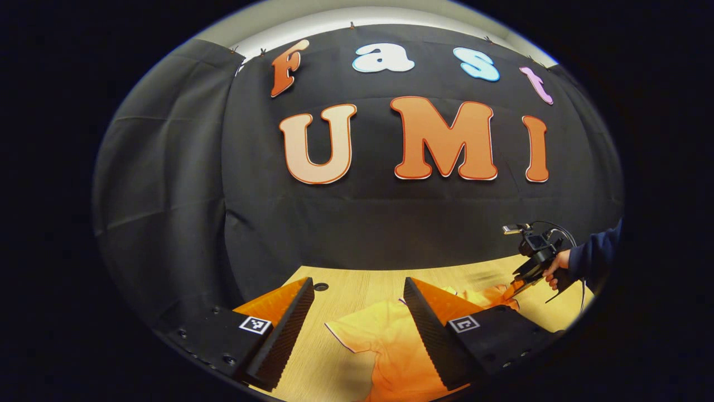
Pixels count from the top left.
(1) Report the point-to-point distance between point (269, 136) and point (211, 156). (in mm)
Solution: 290
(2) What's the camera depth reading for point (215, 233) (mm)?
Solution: 552
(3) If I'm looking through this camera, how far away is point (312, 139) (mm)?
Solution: 601
